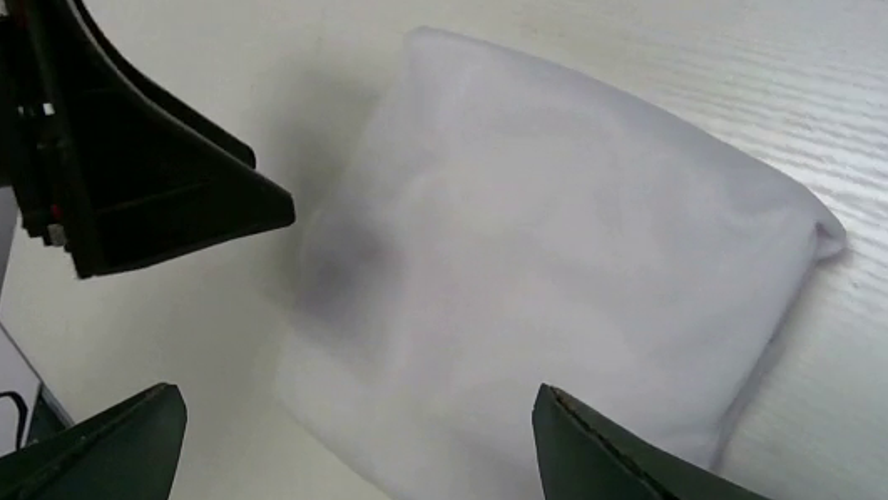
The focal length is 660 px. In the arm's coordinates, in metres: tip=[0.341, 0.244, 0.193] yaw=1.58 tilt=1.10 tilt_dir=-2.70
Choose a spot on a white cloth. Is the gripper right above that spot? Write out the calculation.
White cloth: pixel (527, 226)
Where the gripper would land: (628, 383)
Gap right in the image ≈ -0.047 m
Gap up in the image ≈ 0.074 m
Image right, in the arm's axes = (cos(yaw), sin(yaw)) = (cos(1.58), sin(1.58)) = (-0.009, 1.000)
Image up, in the arm's axes = (-sin(yaw), cos(yaw)) = (-1.000, -0.009)
Move = gap right * image right + gap up * image up = -0.047 * (-0.009, 1.000) + 0.074 * (-1.000, -0.009) = (-0.074, -0.048) m
Goal = tip + move = (0.341, 0.244) + (-0.074, -0.048) = (0.267, 0.196) m
Length of the move = sqrt((-0.074)^2 + (-0.048)^2) = 0.088 m
Lined up (within 0.02 m)? 0.088 >= 0.02, so no
